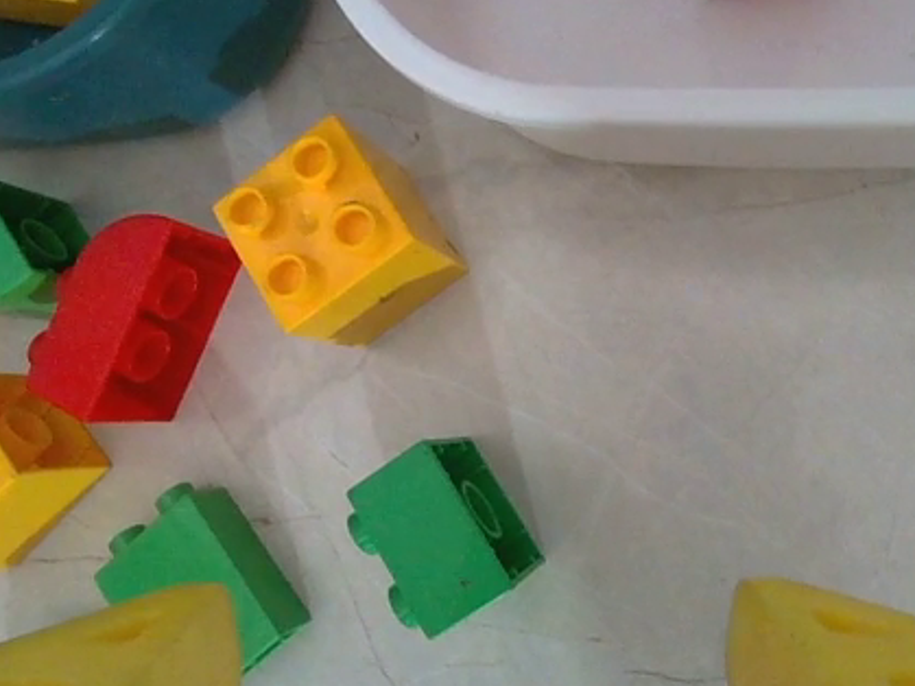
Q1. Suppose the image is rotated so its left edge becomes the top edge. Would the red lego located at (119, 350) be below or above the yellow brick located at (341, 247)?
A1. above

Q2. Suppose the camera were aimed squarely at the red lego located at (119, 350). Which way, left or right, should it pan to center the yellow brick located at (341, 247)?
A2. right

